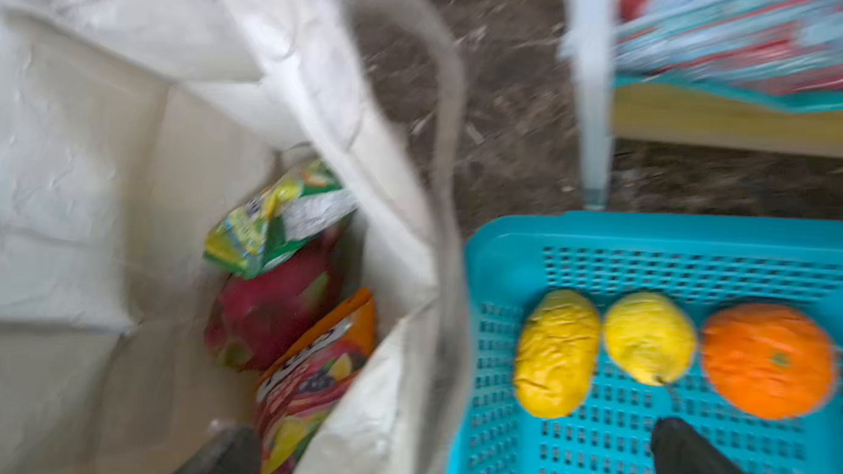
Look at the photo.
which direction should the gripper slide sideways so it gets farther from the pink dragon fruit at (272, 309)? Right.
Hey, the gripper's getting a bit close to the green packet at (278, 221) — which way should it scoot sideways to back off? Right.
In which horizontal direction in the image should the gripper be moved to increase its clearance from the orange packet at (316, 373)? Right.
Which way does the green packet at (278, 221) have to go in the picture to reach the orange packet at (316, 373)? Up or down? Down.
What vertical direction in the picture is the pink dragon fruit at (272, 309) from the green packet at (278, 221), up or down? Down.
